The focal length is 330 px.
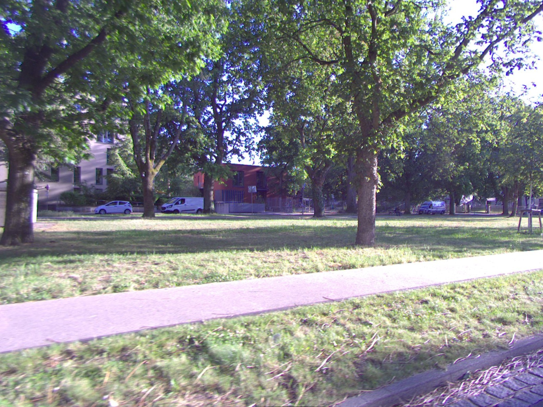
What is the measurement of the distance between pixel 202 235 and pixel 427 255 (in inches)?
278

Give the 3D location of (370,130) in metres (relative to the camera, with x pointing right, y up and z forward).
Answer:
(2.61, 1.86, 8.68)

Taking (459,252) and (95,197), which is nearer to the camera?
(459,252)

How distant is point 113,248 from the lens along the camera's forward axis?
27.1 ft

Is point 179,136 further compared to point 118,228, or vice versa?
point 179,136

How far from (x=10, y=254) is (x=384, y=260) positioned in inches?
312

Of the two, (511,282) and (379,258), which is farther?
(379,258)

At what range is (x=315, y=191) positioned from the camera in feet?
88.5

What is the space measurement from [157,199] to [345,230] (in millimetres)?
41546

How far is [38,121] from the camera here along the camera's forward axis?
904 cm

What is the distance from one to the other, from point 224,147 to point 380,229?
897 inches

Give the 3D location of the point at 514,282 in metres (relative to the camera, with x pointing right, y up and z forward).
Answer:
(4.57, -1.43, 5.98)

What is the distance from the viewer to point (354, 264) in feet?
23.6

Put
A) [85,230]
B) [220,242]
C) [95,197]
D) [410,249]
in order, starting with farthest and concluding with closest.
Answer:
[95,197]
[85,230]
[220,242]
[410,249]

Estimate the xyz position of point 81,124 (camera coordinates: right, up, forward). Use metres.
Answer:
(-4.47, 1.79, 8.24)

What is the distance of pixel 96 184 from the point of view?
4975 cm

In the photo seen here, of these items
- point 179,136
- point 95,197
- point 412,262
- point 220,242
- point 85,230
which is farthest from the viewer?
point 95,197

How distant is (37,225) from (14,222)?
5.92 meters

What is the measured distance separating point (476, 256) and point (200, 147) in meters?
28.1

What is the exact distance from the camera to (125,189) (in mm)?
42274

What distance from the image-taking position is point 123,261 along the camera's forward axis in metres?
6.71

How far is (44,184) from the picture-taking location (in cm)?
3621

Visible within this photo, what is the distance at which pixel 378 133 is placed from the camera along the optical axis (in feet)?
28.4
